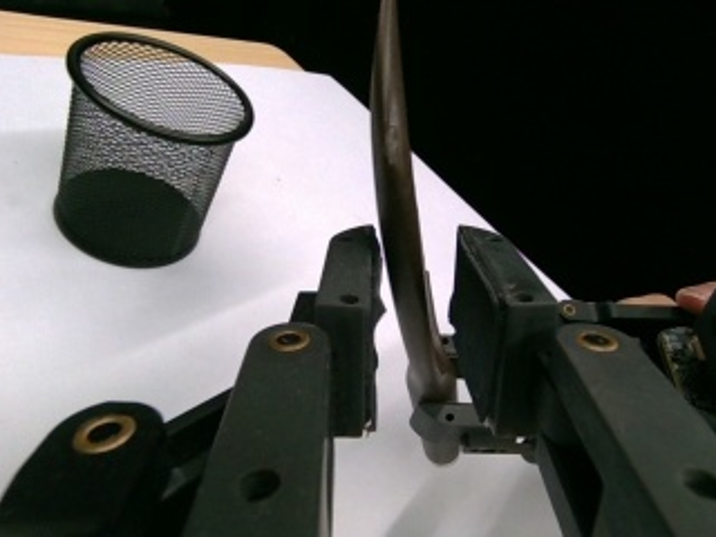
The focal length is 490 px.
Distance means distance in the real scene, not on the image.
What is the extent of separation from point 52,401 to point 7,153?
0.171 m

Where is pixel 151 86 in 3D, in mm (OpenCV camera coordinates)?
(-118, -105, 284)

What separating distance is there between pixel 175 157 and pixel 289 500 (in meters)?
0.227

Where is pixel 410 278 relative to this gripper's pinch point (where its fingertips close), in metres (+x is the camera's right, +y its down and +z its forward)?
(-0.004, 0.000, -0.002)

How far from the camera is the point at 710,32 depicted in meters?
0.845

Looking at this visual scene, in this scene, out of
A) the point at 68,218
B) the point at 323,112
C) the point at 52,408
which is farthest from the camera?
the point at 323,112

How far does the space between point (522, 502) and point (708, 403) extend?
17.4 cm

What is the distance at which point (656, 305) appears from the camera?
0.635 feet

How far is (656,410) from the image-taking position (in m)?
0.057

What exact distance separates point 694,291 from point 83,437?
213 millimetres

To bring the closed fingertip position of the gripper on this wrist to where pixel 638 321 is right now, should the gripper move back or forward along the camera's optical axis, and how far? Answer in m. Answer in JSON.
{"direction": "forward", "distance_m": 0.078}

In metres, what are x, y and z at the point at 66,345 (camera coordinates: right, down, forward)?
(-0.141, 0.037, 0.242)

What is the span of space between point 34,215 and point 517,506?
1.110 feet

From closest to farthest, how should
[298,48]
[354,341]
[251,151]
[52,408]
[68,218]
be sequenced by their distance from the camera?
[354,341] → [52,408] → [68,218] → [251,151] → [298,48]

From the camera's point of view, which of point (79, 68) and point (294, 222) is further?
point (294, 222)

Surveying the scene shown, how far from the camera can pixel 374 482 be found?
26.9cm

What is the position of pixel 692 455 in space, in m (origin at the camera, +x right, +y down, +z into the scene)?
(0.036, 0.020, 0.050)

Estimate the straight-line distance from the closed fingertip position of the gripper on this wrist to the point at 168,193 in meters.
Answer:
0.193

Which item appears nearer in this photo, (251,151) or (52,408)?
(52,408)

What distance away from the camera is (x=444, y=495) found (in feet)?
0.930

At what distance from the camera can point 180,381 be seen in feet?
0.842

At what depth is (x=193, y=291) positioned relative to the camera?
0.300 metres

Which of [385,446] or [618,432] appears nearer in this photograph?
[618,432]

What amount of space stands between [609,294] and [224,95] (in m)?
1.026

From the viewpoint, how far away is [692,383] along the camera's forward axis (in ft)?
0.563

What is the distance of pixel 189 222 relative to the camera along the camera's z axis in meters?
0.288

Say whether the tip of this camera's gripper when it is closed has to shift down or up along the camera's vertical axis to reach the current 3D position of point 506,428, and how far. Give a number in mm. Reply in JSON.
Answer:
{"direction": "down", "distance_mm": 27}
